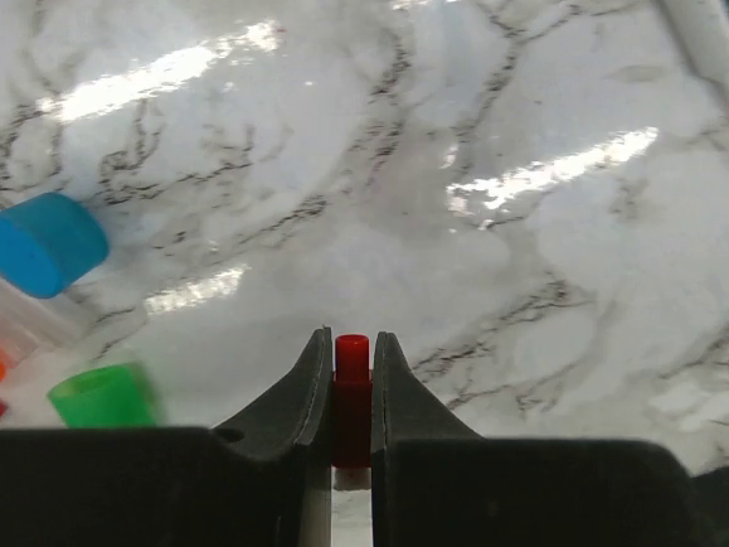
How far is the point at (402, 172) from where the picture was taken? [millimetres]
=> It's about 163 mm away.
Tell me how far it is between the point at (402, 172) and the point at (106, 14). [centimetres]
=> approx 9.6 cm
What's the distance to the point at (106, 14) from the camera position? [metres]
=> That's 0.142 m.
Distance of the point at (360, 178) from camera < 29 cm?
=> yes
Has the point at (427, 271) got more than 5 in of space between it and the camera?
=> yes
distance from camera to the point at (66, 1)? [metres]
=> I'd say 0.140 m.
